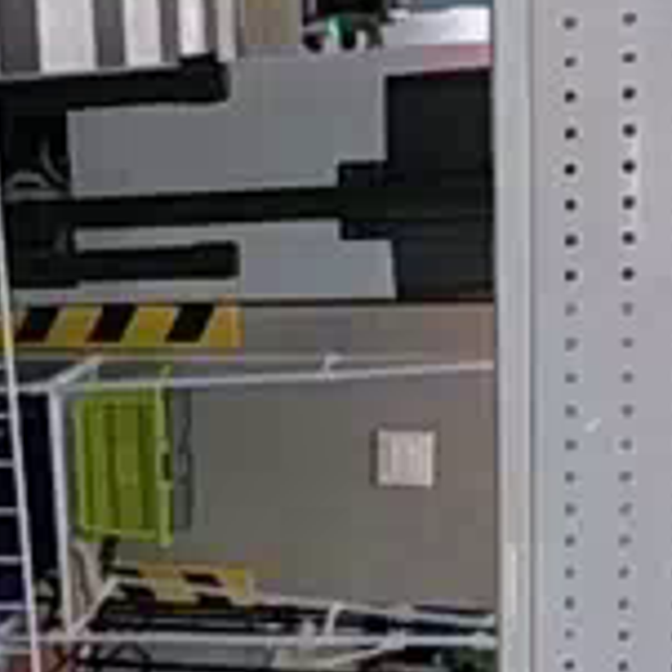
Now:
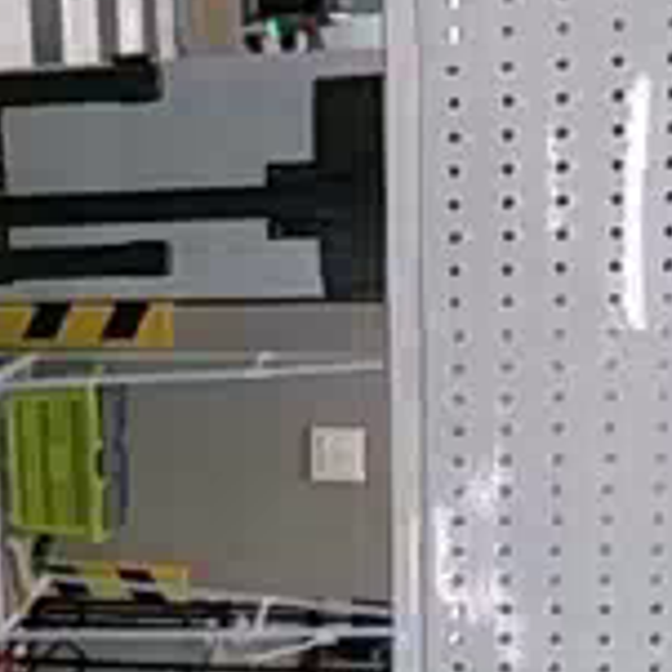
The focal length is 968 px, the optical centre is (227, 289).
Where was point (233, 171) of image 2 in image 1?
[303, 171]
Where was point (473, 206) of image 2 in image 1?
[591, 206]
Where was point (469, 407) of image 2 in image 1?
[583, 417]
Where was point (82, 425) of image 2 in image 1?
[148, 427]
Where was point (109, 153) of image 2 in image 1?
[173, 154]
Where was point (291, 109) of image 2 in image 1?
[361, 107]
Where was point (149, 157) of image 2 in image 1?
[213, 158]
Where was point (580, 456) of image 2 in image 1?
out of view
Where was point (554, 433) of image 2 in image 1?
out of view
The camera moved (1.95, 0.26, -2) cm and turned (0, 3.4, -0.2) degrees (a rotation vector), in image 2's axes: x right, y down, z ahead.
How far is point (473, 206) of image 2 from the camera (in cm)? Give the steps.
Match in image 1: (591, 206)
Lens distortion: small
Without the rotation = (591, 206) rotated by (0, -3.4, 0.2) degrees = (527, 209)
Parallax in x = 527 - 473 = 54 px
Pixels from centre = 527 - 227 = 300 px
Depth = (focal length * move right - pixels from centre * move ahead) / parallax = (968 * 1.95 - 300 * (-2)) / 54 = (1887.6 - (-600)) / 54 = 2487.6 / 54 = 46.1 cm
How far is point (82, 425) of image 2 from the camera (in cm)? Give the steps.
Match in image 1: (148, 427)
Lens distortion: small
Without the rotation = (148, 427) rotated by (0, -3.4, 0.2) degrees = (89, 428)
Parallax in x = 89 - 82 = 7 px, too small to triangulate
Estimated depth ~ 192.6 cm
